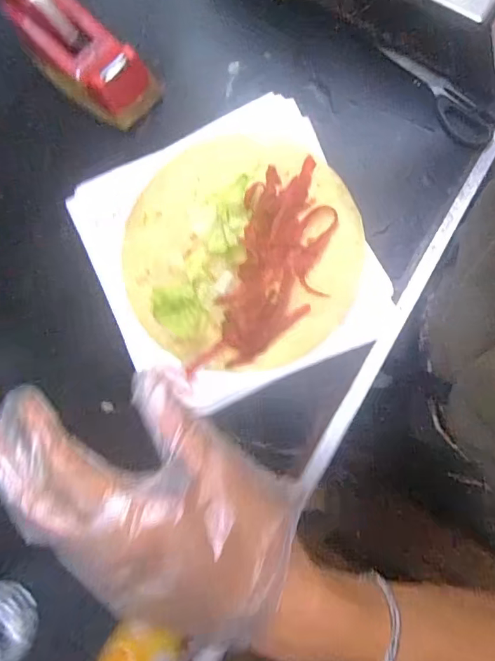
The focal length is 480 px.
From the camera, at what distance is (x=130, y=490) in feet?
0.88

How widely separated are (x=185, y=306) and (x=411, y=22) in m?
0.38

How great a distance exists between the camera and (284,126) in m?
0.49

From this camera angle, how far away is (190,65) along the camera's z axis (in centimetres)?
57.7

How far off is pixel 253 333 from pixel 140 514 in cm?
24.8

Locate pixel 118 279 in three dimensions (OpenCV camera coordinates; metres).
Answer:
(-0.130, -0.056, 0.505)

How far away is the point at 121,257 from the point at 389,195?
287mm

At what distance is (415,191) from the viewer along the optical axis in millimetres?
468

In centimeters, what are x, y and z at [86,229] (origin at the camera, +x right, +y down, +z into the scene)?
(-16.8, -10.9, 51.0)

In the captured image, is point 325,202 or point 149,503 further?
point 325,202

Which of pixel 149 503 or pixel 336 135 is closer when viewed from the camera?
pixel 149 503

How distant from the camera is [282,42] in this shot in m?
0.49

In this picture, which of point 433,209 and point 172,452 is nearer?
point 172,452

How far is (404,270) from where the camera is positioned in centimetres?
47.7

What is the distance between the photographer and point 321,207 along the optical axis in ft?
1.57

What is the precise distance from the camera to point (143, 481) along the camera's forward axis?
0.27 meters

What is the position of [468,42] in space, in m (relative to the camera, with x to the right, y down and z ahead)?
(0.226, -0.292, 0.416)

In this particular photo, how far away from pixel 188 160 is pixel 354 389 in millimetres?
292

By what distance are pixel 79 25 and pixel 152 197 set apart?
0.18 m

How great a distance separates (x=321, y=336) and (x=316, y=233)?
10.5 centimetres

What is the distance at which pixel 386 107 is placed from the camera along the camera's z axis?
471 millimetres
